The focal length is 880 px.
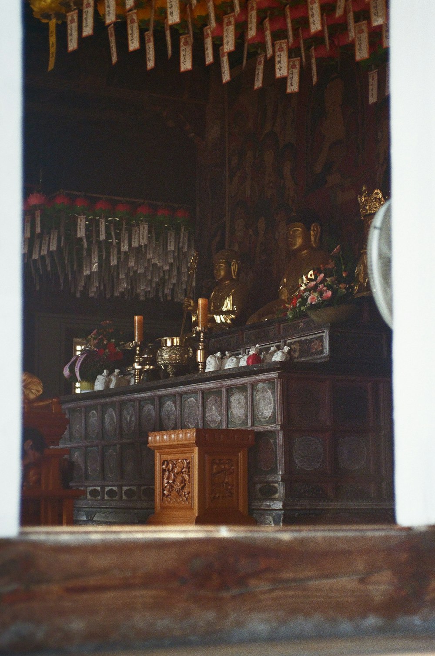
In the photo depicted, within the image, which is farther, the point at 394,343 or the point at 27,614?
the point at 394,343

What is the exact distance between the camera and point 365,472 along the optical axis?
5652 millimetres

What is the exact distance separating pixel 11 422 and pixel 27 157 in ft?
29.2

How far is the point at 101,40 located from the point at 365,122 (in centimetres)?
321

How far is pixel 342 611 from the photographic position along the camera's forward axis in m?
2.14

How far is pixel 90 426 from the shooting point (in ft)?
24.3

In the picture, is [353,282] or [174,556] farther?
[353,282]

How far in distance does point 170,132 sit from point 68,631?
953cm

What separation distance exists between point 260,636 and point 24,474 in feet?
7.47

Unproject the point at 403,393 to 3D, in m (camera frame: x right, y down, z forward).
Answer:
(0.50, 0.18, 2.38)

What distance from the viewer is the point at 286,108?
914 cm

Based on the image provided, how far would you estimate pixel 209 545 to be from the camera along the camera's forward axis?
2.08 metres

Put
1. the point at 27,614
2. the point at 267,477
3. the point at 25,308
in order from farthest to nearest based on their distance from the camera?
1. the point at 25,308
2. the point at 267,477
3. the point at 27,614

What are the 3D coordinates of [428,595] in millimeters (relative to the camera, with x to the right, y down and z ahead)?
(526, 668, 2209)

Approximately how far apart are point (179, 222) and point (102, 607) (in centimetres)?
835

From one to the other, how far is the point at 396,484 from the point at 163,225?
799 cm

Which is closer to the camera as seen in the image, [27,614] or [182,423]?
[27,614]

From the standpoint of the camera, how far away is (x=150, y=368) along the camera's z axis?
753 cm

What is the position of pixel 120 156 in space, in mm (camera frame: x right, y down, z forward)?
(-1209, -2132, 11000)

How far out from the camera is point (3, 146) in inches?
82.6

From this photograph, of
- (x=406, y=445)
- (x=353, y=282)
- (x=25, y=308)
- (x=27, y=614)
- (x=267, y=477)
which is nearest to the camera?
(x=27, y=614)

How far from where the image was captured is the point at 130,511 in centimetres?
655

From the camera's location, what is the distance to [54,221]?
32.3 feet
